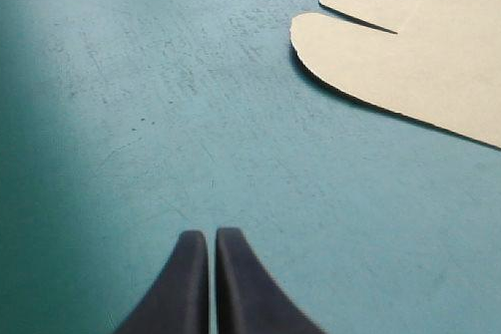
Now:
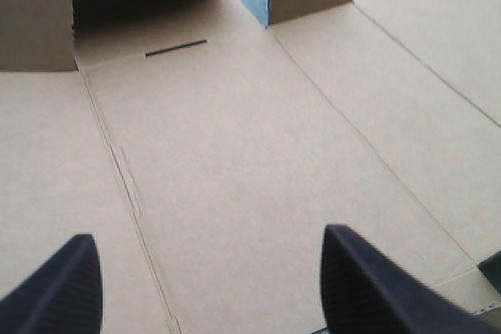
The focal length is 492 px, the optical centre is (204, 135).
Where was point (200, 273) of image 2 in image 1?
hidden
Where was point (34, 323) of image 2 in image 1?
on the gripper
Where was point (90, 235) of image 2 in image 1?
on the gripper
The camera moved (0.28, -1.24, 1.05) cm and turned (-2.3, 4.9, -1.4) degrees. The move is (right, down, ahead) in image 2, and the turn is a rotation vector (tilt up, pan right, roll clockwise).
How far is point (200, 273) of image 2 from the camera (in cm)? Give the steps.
Match in image 1: hidden, so can't triangulate
Estimated depth ≈ 29.6 cm
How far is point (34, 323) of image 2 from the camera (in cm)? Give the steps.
Match in image 1: it moves with the camera, so can't triangulate
Estimated depth ≈ 7.9 cm
